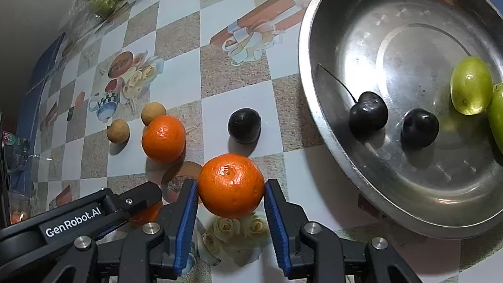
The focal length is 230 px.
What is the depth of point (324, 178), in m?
0.147
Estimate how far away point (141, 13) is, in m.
0.306
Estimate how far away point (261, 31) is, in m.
0.204
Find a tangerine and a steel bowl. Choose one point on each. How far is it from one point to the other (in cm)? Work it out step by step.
Tangerine: pixel (230, 182), depth ≈ 11.3 cm
Steel bowl: pixel (390, 27), depth ≈ 15.0 cm
Offset across the image ≈ 18.3 cm
Depth offset = 15.0 − 11.3 = 3.7 cm
Distance = √(offset across the image² + depth offset²) = √(18.3² + 3.7²) = 18.7 cm
